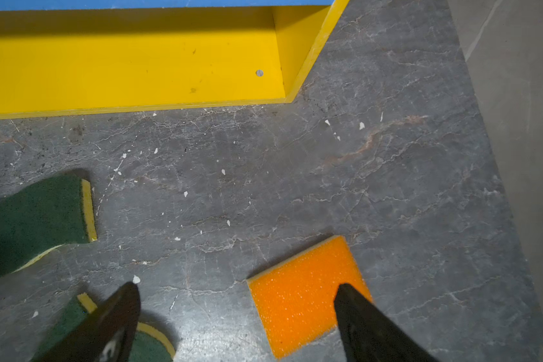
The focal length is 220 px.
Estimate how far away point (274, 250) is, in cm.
24.8
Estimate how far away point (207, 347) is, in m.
0.222
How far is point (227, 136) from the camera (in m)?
0.273
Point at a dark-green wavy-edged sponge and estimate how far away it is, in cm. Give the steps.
Location: (8, 232)
Endpoints: (12, 195), (37, 260)
Apparent span = √((37 − 12)² + (260 − 195)²) = 70 px
Real span ≈ 6.6 cm
Depth = focal length × real span ÷ apparent span = 220 × 6.6 ÷ 70 = 20.7 cm
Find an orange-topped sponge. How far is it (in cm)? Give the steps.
Location: (292, 290)
Endpoints: (261, 320), (359, 270)
Apparent span = √((359 − 261)² + (320 − 270)²) = 110 px
Real span ≈ 11.3 cm
Depth = focal length × real span ÷ apparent span = 220 × 11.3 ÷ 110 = 22.6 cm
